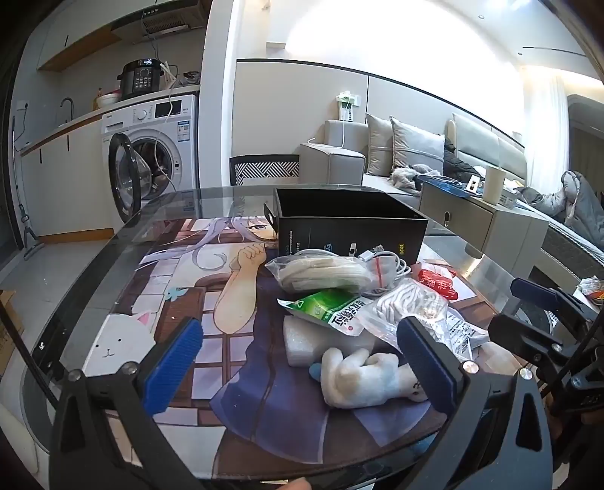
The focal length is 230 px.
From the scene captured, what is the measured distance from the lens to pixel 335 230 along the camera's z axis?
23.3 centimetres

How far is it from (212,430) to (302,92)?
1869mm

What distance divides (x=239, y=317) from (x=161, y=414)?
0.374 feet

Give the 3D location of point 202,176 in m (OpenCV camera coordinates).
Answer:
(-0.536, -0.406, 1.143)

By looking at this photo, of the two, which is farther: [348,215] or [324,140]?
[324,140]

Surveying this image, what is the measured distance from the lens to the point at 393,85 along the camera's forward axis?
1.49 m

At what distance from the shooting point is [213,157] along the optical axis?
3.640ft

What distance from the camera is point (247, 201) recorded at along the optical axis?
0.54 metres

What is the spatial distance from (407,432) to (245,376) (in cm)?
12.2

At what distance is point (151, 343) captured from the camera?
15.8 cm

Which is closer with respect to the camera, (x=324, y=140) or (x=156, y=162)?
(x=156, y=162)

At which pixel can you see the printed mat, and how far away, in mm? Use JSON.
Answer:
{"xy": [181, 286], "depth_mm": 231}

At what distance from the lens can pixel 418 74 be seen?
1.46m

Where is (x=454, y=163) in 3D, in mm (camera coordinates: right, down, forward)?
(1210, -684, 1435)

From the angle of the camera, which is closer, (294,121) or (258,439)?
(258,439)

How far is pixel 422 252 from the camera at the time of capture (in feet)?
1.09

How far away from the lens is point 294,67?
133.7 centimetres

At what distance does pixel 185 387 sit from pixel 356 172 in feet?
3.54
